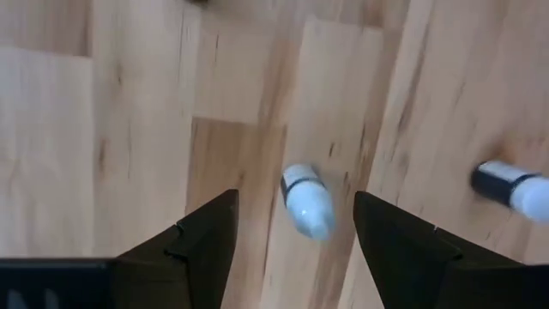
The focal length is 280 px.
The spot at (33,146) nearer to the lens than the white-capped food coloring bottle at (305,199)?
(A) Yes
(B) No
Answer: (B) No
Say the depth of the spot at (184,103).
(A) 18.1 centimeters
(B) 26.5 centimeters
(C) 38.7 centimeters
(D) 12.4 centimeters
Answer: (D) 12.4 centimeters
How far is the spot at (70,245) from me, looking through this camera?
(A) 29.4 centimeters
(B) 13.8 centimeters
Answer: (B) 13.8 centimeters
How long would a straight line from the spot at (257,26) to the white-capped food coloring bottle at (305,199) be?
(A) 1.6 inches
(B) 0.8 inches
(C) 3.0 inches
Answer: (C) 3.0 inches
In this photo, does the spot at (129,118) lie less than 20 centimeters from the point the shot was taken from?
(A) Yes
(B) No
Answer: (A) Yes
